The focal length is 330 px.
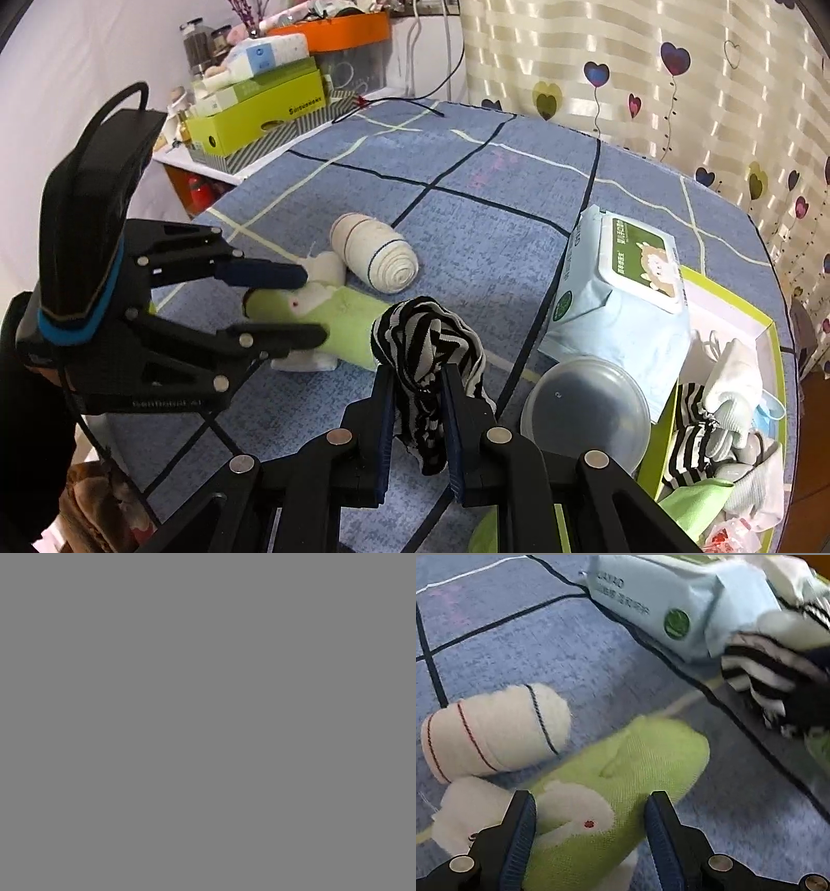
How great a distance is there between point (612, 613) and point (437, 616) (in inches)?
7.10

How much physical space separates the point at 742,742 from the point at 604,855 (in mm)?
134

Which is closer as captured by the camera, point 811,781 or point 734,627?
point 811,781

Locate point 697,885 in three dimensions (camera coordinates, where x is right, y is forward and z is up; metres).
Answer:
(0.020, 0.075, -0.041)

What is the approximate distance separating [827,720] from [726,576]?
5.84 inches

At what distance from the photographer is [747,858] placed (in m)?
0.160

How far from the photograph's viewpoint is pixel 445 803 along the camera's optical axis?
150 mm

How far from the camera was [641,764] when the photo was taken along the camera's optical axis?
0.451ft

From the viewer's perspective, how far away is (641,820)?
0.407 feet

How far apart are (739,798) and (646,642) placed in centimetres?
14.6

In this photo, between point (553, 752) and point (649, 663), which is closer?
point (553, 752)

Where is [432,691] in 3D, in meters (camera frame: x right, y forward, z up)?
(-0.146, 0.224, 0.024)

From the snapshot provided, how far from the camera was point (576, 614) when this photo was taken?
288 mm

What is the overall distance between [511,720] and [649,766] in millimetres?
71

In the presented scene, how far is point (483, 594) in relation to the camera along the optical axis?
1.042 feet

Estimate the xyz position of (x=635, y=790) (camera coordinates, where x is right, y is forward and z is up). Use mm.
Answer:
(5, 129, -27)

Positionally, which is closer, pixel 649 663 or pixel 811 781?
pixel 811 781

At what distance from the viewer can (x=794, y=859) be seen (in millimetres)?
159

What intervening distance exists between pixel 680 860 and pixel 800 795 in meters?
0.142

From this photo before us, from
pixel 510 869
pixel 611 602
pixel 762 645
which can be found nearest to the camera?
pixel 510 869

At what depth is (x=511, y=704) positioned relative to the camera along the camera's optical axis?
160 millimetres

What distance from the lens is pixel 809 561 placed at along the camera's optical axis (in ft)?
3.021

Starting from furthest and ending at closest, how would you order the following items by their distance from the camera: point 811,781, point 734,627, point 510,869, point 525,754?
point 734,627, point 811,781, point 525,754, point 510,869
